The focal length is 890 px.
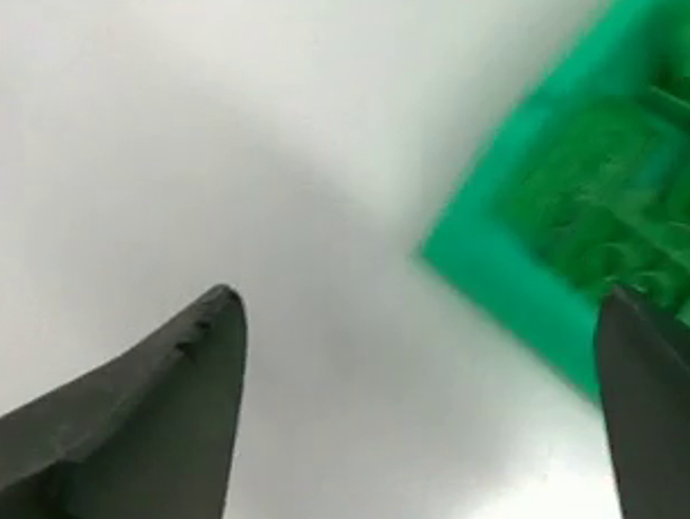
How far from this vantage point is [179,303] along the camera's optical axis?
0.343 metres

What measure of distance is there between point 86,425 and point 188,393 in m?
0.024

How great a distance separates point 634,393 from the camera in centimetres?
12.3

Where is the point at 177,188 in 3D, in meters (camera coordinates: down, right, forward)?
(-0.028, -0.064, 0.349)

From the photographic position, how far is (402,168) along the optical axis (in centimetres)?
34.7

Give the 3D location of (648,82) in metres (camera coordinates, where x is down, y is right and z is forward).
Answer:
(-0.066, 0.114, 0.323)

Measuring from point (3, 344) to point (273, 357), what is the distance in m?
0.099

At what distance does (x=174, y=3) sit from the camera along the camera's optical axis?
0.361 meters

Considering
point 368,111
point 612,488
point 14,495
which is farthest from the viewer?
point 368,111

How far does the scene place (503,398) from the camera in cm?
33.2

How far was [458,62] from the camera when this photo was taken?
352 mm

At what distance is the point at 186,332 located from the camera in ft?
0.414

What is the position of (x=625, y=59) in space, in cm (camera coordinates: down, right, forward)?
(-7.3, 10.2, 31.4)

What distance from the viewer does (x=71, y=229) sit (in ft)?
1.145

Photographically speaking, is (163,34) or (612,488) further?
(163,34)

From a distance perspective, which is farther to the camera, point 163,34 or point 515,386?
point 163,34

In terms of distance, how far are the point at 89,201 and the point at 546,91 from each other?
180 millimetres

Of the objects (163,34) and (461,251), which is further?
(163,34)

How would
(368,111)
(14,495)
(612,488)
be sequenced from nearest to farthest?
(14,495) → (612,488) → (368,111)

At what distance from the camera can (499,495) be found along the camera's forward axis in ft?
1.071

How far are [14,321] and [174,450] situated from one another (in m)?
0.252

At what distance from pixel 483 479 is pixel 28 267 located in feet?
0.608

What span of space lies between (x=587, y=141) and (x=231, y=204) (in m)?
0.136
